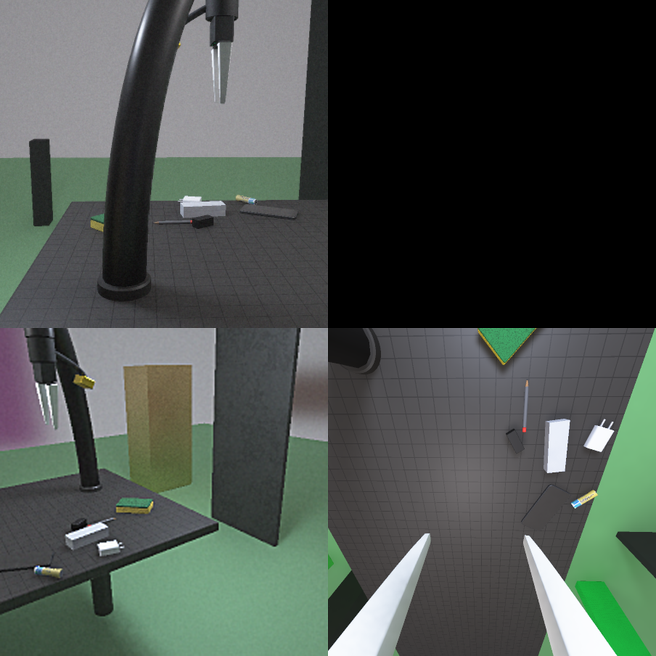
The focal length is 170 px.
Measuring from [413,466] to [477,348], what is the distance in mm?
288

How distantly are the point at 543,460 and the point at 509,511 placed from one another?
170mm

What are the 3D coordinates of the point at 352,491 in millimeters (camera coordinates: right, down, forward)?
(-394, -1, 448)

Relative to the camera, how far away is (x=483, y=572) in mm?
620

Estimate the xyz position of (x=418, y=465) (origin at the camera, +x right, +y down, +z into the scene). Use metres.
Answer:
(-0.191, -0.067, 0.418)

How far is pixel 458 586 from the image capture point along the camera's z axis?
659mm

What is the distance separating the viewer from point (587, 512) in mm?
500

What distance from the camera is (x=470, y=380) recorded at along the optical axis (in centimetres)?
33.6

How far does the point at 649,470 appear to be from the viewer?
3.598 ft

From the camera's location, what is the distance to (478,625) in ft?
2.63

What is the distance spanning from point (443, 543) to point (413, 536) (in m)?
0.10

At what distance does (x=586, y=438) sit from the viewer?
39.9cm

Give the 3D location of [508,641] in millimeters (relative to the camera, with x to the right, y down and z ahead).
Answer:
(79, 770, 881)

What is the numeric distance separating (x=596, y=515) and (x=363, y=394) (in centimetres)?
141.9

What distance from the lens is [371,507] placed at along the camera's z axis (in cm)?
47.5

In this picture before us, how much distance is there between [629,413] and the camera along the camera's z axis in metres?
0.94
